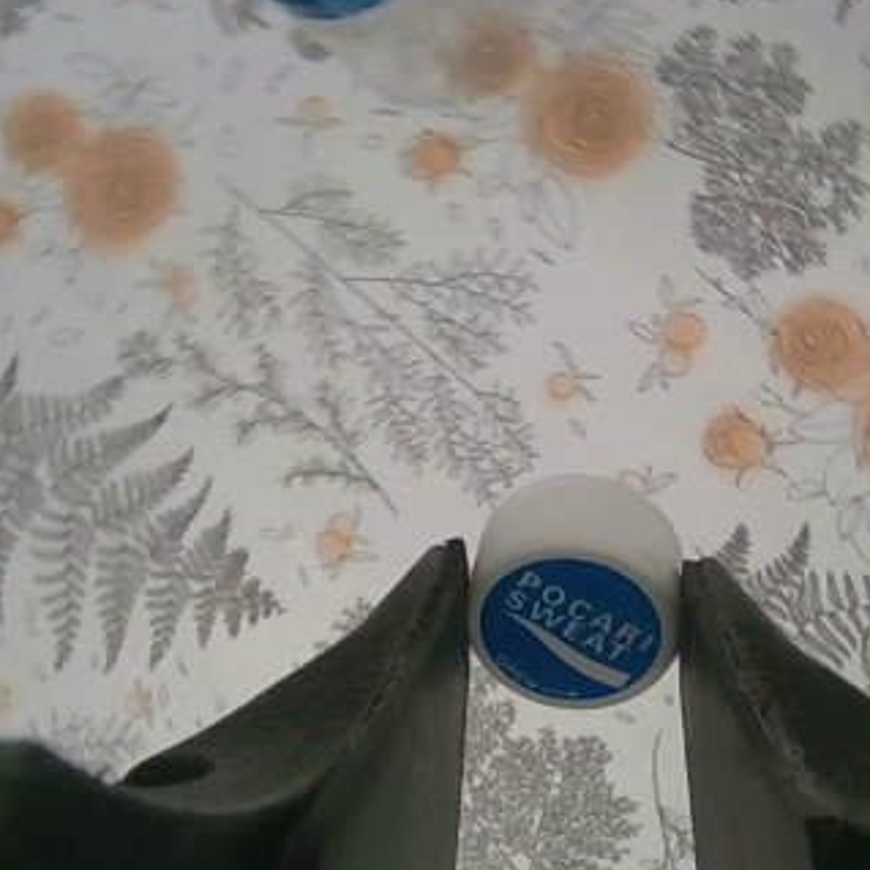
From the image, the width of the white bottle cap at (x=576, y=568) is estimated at 0.025 m.
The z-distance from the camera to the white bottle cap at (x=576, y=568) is 0.131 m.
